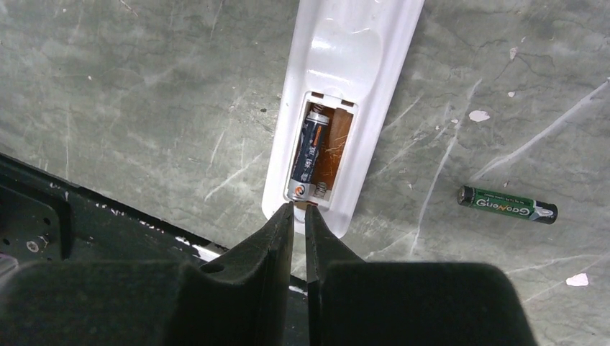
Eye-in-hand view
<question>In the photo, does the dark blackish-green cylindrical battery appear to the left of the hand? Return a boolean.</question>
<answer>False</answer>
